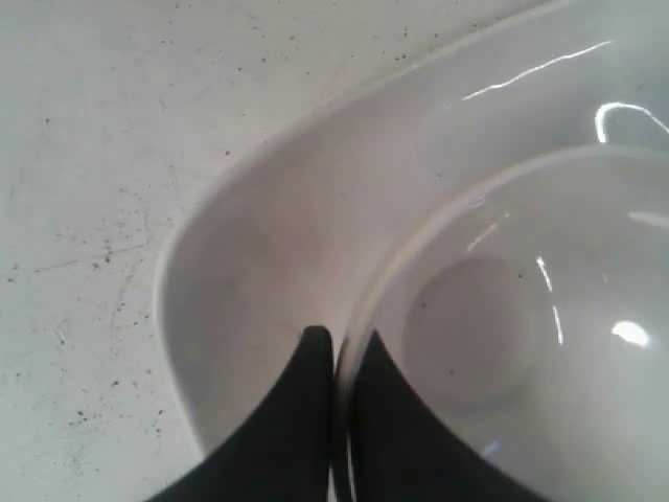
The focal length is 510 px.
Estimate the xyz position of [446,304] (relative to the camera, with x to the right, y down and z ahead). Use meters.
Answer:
(0.034, 0.023, 0.155)

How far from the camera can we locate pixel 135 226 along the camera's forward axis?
143mm

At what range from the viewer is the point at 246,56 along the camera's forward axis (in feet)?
0.486

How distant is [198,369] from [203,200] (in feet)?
0.166

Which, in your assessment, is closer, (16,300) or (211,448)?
(16,300)

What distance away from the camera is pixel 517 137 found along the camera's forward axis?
0.177 metres

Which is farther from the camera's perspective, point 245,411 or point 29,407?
point 245,411

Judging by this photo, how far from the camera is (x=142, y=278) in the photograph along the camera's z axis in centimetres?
14.5

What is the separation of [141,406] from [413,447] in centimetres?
10.5

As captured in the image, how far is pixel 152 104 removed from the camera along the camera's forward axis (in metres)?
0.140

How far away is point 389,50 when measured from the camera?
16.5cm

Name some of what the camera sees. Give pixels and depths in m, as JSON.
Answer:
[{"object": "small white bowl", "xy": [502, 346], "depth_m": 0.157}]

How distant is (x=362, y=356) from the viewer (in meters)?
0.101

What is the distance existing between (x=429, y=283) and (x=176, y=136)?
0.085 m

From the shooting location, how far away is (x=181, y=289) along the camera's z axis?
14.9 centimetres

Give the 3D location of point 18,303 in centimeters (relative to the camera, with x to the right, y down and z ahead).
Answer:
(-8.1, 2.0, 13.4)

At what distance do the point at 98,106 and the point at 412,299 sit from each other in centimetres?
10.2
